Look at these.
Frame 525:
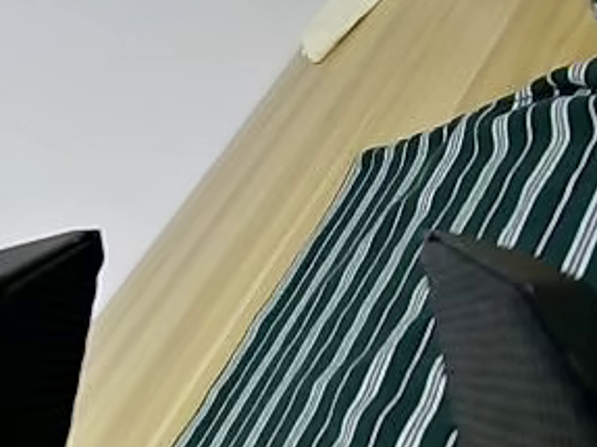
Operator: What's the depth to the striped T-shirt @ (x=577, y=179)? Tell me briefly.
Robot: Approximately 23.7 centimetres.
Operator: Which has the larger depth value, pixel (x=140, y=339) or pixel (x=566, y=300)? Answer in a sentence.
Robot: That would be pixel (x=140, y=339).
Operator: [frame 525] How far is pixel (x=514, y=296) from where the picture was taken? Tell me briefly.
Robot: Looks like 7.4 centimetres.
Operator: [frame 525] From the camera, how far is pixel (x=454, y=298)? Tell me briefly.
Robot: Roughly 9.4 centimetres.
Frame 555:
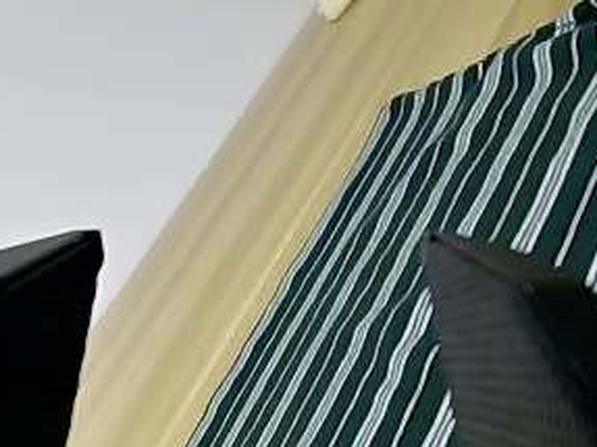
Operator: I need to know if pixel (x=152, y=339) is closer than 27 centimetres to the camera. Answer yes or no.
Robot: No
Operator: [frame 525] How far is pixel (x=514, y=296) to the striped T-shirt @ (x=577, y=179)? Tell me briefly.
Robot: 18.2 centimetres
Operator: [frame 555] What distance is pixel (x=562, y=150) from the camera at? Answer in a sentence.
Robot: That's 25.4 centimetres.
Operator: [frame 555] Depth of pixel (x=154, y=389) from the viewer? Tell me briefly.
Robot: 48.7 centimetres or so.
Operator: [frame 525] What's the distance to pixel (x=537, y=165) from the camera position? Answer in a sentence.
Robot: It's about 26.3 centimetres away.
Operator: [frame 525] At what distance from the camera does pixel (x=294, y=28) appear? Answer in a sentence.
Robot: Pixel (x=294, y=28) sits about 84.1 centimetres away.
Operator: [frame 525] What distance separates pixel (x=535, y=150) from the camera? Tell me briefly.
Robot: 27.1 centimetres.
